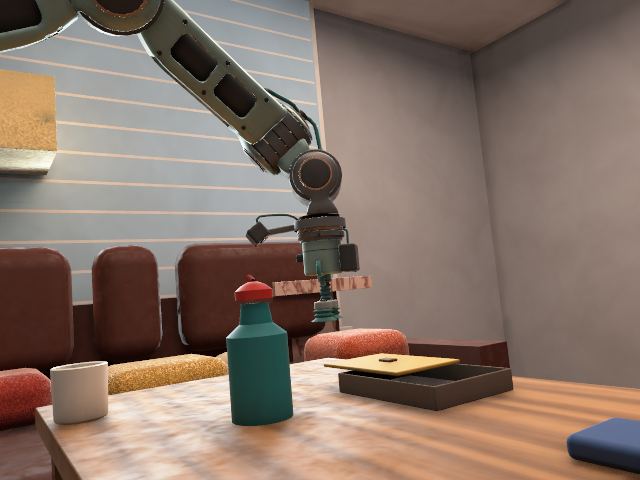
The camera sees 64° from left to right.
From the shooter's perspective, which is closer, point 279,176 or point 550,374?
point 279,176

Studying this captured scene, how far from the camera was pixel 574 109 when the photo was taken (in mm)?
3400

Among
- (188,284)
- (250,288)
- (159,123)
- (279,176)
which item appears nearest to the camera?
(250,288)

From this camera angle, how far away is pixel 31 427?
1.457 metres

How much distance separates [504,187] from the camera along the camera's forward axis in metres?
3.862

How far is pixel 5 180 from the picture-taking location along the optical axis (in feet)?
6.760

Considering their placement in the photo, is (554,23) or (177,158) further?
(554,23)

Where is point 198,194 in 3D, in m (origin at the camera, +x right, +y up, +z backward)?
(-0.588, 0.220, -2.496)

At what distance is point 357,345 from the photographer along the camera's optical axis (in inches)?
65.47

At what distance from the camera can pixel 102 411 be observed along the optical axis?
2.156 ft

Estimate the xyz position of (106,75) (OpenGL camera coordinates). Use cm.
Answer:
(-96.6, 74.4, -233.3)

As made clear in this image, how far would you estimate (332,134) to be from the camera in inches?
125.83

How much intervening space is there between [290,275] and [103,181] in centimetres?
91.9

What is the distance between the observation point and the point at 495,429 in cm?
46.3

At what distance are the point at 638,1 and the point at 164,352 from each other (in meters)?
3.286

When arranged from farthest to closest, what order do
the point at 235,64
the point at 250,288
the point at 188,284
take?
the point at 188,284 > the point at 235,64 > the point at 250,288

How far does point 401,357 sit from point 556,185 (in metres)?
3.201

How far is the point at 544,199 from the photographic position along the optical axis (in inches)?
141.36

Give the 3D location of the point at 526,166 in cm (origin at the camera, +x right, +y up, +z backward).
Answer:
(148.3, 52.8, -370.4)

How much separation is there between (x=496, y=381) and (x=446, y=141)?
335.8 centimetres

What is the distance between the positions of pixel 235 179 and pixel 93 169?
66.9 cm

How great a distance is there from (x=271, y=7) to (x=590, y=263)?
2.523 meters

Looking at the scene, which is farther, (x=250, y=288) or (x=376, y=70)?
(x=376, y=70)
